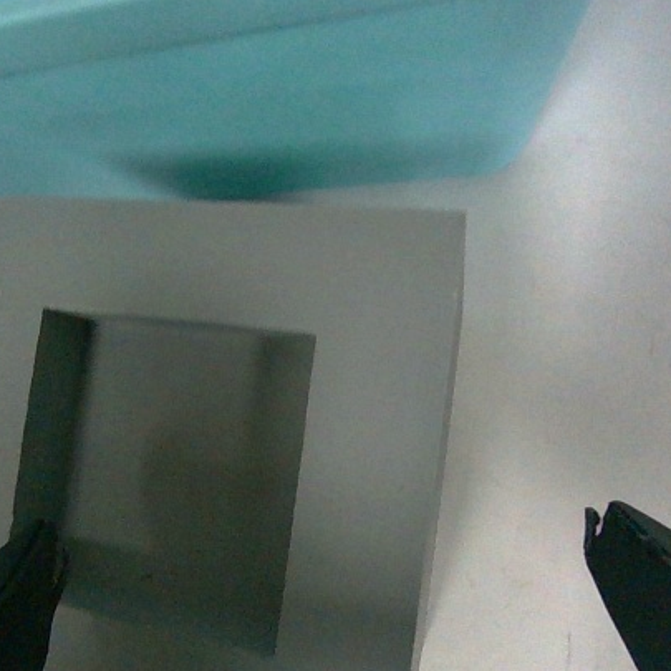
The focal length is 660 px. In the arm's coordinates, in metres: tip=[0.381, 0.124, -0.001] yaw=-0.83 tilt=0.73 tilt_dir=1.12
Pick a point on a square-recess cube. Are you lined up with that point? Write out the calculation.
Square-recess cube: at (376, 388)
Spot straight below the gripper: (301, 523)
Offset right in the image ≈ 0.012 m
Offset up in the image ≈ 0.020 m
Image right, in the arm's axes = (cos(yaw), sin(yaw)) = (cos(-0.83), sin(-0.83)) = (0.675, -0.738)
Image up, in the arm's axes = (-sin(yaw), cos(yaw)) = (0.738, 0.675)
Move = offset right * image right + offset up * image up = 0.012 * (0.675, -0.738) + 0.020 * (0.738, 0.675) = (0.023, 0.005) m
New position = tip + move = (0.381, 0.124) + (0.023, 0.005) = (0.404, 0.129) m
Length of the move = sqrt(0.023^2 + 0.005^2) = 0.024 m
Lined up (within 0.02 m)? 0.024 >= 0.02, so no
